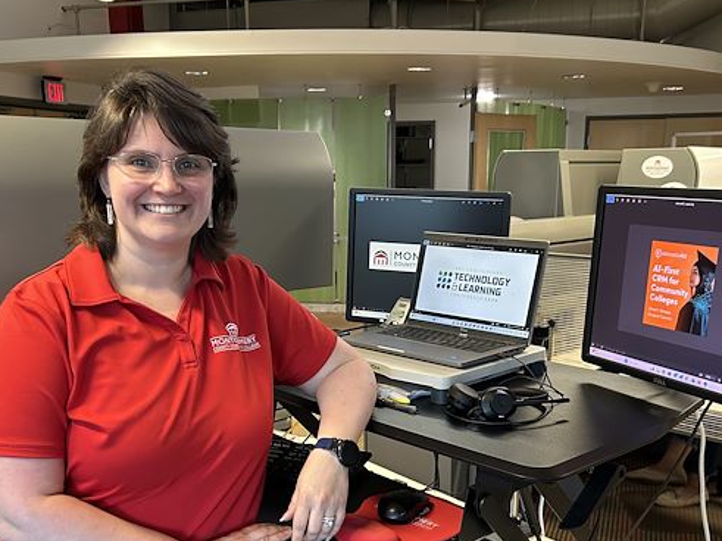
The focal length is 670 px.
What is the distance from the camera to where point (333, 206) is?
1840 mm

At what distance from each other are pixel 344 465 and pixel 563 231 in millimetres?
1489

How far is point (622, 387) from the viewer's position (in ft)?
4.34

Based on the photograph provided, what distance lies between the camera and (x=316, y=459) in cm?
116

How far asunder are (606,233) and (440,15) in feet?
20.2

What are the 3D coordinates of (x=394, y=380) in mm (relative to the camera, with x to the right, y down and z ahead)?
(65, 212, 1289)

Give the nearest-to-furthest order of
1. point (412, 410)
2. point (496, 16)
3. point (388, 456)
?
point (412, 410) → point (388, 456) → point (496, 16)

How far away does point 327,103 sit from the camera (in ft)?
20.7

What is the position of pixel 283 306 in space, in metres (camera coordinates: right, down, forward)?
(-0.15, 0.07, 1.30)

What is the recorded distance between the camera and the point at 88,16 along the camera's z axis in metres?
6.57

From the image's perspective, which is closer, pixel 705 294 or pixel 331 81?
pixel 705 294

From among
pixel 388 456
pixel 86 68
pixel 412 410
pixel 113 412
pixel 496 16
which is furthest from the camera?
pixel 496 16

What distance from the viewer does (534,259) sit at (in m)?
1.36

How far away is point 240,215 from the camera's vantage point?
1619 millimetres

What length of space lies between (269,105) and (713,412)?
534 centimetres

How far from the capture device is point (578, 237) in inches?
96.0

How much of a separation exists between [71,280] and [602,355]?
0.98m

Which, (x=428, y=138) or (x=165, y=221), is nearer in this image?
(x=165, y=221)

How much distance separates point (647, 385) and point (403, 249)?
74 centimetres

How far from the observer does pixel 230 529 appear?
3.68ft

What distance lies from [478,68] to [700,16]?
8.41 feet

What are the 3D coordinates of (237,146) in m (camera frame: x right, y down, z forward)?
(-0.29, -0.29, 1.61)

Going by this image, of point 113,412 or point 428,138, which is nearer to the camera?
point 113,412
